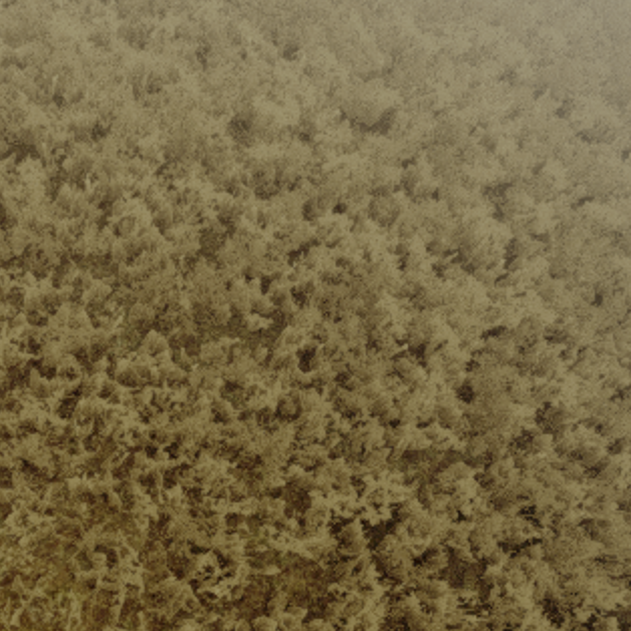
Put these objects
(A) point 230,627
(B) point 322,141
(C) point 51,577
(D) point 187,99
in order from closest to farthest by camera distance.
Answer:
(C) point 51,577 → (A) point 230,627 → (D) point 187,99 → (B) point 322,141

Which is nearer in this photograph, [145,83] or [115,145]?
[115,145]

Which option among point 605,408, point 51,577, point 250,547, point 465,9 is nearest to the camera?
point 51,577

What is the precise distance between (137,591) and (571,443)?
557 centimetres

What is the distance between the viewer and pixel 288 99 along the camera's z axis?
29.4 ft

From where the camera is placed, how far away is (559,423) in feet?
27.9

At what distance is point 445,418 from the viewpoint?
784 cm

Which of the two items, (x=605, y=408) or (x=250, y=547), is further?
(x=605, y=408)

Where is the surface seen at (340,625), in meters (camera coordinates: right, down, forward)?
(0.20, 2.81, 5.75)

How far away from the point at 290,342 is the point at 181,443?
188 cm

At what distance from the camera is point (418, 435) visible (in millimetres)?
7264

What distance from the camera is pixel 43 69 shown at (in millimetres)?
7644

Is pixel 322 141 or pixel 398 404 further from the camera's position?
pixel 322 141

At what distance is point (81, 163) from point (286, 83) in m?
3.66

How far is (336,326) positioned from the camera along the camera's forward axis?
735 centimetres

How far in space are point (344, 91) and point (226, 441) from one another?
5.92 metres

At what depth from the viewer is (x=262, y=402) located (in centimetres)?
665

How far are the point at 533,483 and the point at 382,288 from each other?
113 inches

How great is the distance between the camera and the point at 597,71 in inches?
524

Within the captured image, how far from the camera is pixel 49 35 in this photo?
7791 mm

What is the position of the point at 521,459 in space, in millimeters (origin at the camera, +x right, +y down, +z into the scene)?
(2368, 1724, 7957)

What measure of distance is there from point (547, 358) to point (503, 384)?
40.8 inches

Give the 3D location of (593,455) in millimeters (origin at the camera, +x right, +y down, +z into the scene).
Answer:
(3336, 1744, 8393)
